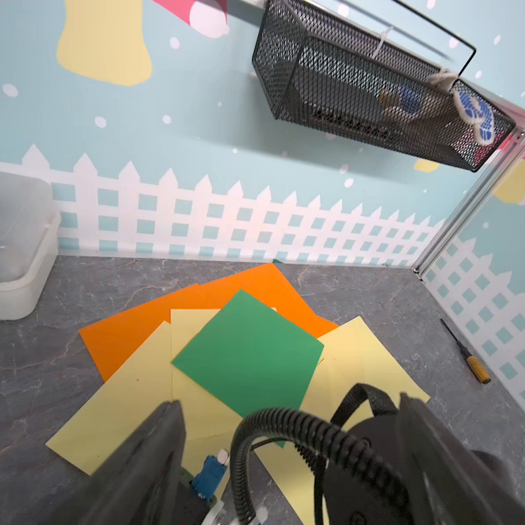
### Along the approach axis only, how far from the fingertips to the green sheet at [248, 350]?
30.5cm.

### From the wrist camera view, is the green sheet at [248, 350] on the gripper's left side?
yep

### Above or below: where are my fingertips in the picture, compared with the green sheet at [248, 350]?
Below.

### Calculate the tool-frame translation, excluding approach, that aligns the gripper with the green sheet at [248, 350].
Left 6.2cm, down 26.5cm.

